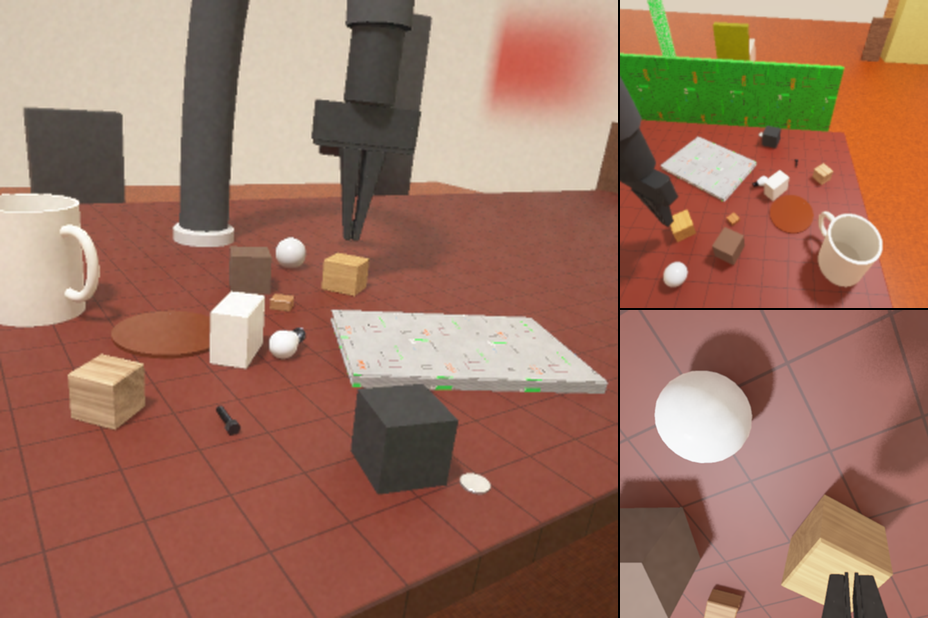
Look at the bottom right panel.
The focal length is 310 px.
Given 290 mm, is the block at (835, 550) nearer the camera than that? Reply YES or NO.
YES
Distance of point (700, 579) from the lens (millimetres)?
230 mm
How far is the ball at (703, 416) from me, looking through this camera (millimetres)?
123 mm
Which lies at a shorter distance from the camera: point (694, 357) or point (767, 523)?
point (694, 357)
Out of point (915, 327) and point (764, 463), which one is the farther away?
point (764, 463)
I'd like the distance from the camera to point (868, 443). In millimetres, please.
154 mm
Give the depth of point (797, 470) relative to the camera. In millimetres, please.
170 mm
